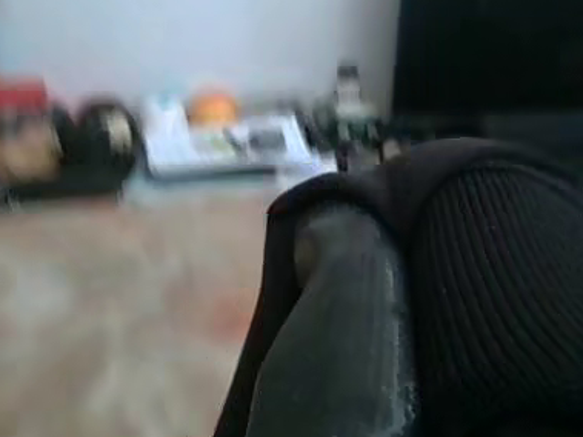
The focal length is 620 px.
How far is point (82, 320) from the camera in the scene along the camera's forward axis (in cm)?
39.1

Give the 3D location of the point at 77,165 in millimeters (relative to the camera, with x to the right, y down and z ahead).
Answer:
(-351, -89, 1069)

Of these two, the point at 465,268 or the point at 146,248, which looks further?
the point at 146,248

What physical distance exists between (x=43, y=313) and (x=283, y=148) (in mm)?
750

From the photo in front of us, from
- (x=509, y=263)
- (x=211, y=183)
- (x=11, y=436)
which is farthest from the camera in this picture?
(x=211, y=183)

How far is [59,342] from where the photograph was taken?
1.230 ft

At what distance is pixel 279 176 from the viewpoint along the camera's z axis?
1026 millimetres

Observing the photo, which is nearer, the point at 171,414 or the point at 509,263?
the point at 509,263

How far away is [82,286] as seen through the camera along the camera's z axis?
1.386 feet

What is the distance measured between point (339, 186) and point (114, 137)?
107.2 centimetres

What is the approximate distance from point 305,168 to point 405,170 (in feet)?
3.169

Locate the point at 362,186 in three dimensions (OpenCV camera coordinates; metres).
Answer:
(0.011, -0.005, 0.094)

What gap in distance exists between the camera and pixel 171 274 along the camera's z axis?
1.428 feet

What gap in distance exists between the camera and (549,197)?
3.20 inches

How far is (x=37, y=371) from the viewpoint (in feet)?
1.163

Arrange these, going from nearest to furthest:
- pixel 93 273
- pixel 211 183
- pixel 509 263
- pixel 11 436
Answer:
pixel 509 263
pixel 11 436
pixel 93 273
pixel 211 183

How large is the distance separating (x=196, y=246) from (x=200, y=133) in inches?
27.68

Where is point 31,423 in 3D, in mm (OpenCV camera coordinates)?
(-125, 100, 321)

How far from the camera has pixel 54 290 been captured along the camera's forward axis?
1.382ft

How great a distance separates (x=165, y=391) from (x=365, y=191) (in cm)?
27.3

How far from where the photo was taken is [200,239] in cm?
47.7

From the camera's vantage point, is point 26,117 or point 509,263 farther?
point 26,117

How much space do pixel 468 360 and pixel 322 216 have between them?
0.034 m
